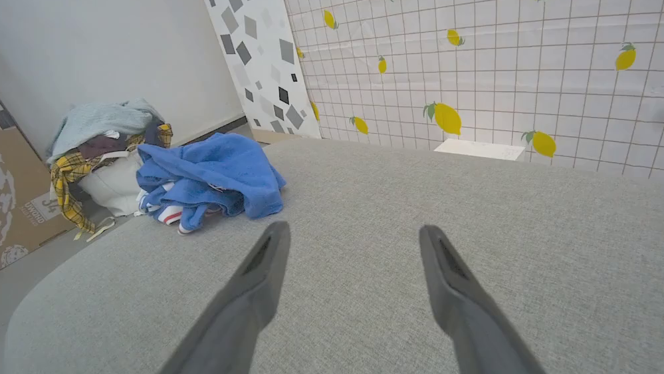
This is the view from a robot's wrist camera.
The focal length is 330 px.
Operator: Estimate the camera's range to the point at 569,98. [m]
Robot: 0.698 meters
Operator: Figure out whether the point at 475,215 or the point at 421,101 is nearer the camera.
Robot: The point at 475,215
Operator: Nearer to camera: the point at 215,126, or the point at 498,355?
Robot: The point at 498,355
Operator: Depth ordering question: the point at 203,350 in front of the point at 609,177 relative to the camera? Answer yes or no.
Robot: Yes
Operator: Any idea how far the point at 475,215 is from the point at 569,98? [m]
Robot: 0.606 meters
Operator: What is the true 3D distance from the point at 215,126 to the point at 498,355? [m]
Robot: 2.107 meters
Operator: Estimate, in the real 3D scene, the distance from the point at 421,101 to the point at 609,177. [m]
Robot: 0.698 meters
